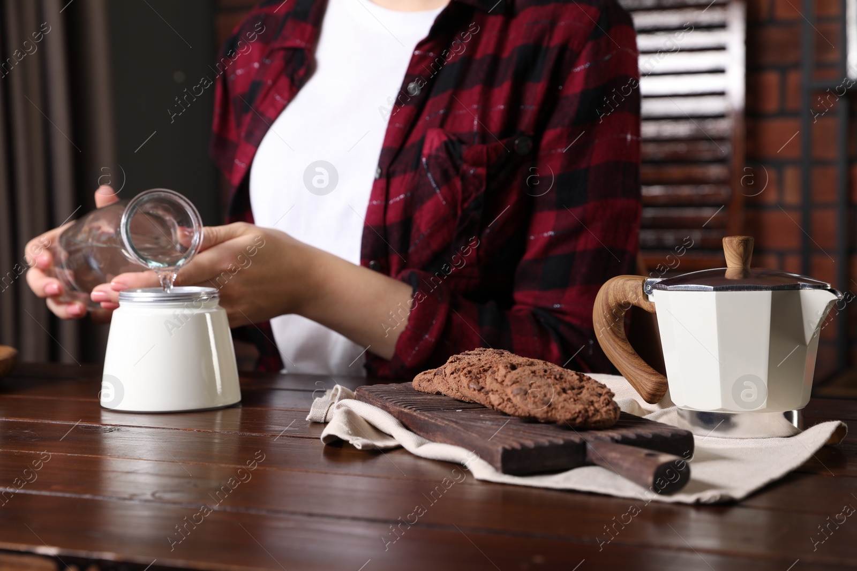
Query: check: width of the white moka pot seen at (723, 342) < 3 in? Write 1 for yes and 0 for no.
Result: 0
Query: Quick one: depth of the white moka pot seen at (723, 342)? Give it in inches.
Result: 31.0 in
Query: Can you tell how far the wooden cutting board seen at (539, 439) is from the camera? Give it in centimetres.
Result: 73.8 cm
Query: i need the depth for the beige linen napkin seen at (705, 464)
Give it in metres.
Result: 0.743 m
